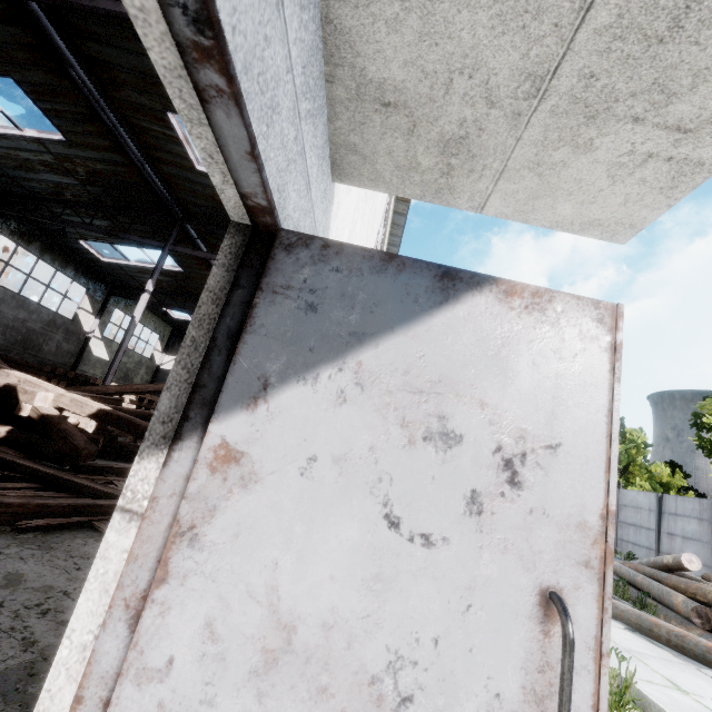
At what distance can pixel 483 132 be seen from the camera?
1395mm

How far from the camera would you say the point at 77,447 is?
18.5 ft

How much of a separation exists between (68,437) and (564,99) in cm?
737

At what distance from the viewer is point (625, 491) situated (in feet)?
68.8

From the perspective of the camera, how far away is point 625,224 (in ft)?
5.40

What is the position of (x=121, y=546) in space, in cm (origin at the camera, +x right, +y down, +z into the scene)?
(-67, 54, 101)

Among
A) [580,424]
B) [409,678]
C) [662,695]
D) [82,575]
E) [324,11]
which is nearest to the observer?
[409,678]

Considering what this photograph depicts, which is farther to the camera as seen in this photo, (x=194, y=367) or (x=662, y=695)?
(x=662, y=695)

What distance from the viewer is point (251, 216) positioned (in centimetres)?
120

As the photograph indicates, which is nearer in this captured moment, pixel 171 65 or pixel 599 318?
pixel 171 65

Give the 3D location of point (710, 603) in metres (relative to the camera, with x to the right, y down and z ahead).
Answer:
(5.86, 4.10, 5.89)

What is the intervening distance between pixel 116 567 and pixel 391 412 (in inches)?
34.9

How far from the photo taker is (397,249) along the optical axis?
11031mm

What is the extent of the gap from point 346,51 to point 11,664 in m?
3.37

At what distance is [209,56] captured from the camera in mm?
711

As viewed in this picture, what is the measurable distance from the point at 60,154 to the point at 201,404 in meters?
15.5

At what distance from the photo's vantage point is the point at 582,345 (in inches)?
44.3

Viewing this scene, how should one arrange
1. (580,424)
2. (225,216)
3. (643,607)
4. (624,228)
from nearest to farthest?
(580,424)
(624,228)
(643,607)
(225,216)

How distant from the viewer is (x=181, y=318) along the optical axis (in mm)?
26406

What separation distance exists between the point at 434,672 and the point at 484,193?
1.79 metres

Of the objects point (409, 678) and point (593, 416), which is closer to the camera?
point (409, 678)

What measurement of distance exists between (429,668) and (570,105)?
1.76m

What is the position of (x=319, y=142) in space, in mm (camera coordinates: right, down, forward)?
(-151, -887, 1482)
